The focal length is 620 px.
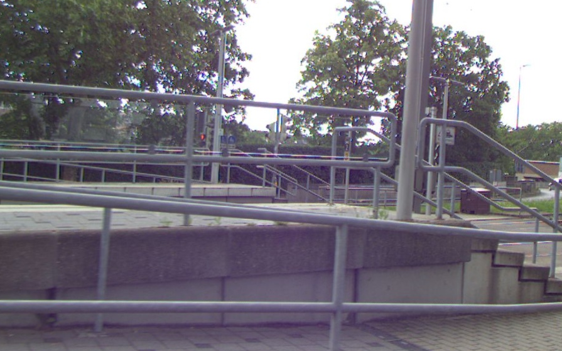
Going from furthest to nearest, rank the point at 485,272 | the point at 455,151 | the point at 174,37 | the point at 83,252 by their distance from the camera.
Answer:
the point at 455,151 → the point at 174,37 → the point at 485,272 → the point at 83,252

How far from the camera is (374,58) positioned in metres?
35.8

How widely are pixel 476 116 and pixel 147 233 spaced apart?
130ft

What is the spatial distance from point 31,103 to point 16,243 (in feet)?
106

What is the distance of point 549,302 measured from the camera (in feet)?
20.9

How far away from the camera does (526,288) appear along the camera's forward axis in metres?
6.14

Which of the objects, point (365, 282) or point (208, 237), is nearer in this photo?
point (208, 237)

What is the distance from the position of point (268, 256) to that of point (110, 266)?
45.3 inches

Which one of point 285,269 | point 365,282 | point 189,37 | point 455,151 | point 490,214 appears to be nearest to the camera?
point 285,269

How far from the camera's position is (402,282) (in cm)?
540

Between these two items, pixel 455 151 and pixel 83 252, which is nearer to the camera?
pixel 83 252

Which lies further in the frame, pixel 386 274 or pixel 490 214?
pixel 490 214

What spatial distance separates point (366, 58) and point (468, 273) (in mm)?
33013

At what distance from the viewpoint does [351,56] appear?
130 ft

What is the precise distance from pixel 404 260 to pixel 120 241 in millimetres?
2438

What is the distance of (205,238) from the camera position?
4.38m

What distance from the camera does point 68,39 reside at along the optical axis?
19475mm

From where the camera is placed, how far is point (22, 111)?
34.1 metres

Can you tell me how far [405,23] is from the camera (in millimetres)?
5504

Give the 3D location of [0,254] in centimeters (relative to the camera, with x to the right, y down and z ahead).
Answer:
(-169, 46, 378)

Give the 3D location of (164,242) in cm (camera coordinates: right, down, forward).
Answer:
(-79, 44, 424)

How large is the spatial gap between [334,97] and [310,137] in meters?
6.59

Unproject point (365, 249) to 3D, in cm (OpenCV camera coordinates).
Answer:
(70, 59, 510)
